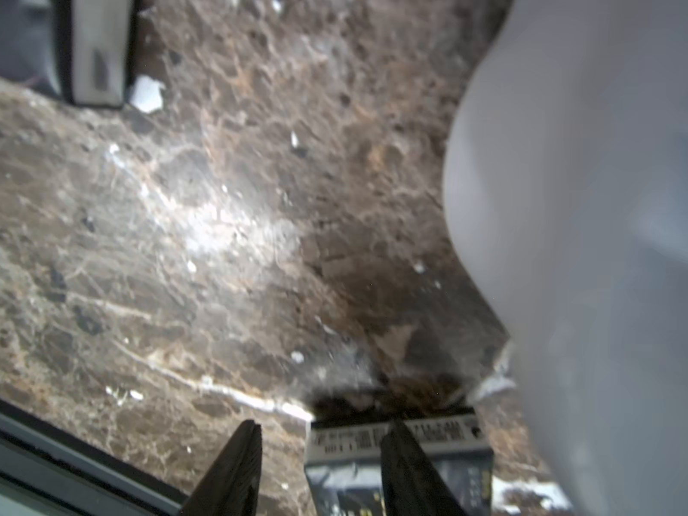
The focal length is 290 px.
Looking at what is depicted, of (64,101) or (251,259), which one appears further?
(251,259)

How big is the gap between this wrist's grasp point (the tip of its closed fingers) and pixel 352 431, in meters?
0.018

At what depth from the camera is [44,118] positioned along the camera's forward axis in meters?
0.076

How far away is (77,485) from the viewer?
0.427 feet

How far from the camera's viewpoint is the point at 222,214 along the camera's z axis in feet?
0.288

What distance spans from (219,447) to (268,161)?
0.117 metres

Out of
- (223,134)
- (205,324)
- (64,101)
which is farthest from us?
(205,324)

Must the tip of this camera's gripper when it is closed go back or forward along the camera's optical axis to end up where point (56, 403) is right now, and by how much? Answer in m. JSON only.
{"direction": "forward", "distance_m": 0.019}

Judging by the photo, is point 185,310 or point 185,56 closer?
point 185,56

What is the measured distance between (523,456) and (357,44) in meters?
0.153

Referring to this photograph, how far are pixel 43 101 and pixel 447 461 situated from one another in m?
0.158

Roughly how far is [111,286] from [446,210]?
115 mm

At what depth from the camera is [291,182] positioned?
0.280 ft

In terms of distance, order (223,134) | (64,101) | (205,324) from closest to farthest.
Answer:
(64,101)
(223,134)
(205,324)

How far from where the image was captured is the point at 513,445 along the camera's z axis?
0.402 ft

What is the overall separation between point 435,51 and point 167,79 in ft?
0.231

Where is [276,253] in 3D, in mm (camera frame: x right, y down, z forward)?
(-22, -1, 92)

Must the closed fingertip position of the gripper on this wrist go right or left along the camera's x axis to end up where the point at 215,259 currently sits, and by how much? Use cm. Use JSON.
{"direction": "left", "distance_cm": 3.4}

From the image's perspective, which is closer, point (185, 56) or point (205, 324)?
point (185, 56)

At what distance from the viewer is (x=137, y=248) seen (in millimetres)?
91

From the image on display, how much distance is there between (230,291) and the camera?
9.7 cm

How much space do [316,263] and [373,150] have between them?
0.036m

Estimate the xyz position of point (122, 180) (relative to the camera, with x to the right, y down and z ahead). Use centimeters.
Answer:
(-6.8, -2.2, 8.3)

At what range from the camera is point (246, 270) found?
0.309ft

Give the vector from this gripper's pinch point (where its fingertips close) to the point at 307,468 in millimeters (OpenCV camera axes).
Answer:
(-4, 15, 4)

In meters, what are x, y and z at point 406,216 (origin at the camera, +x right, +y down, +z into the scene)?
(0.018, -0.011, 0.090)

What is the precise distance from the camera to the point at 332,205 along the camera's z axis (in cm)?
8.8
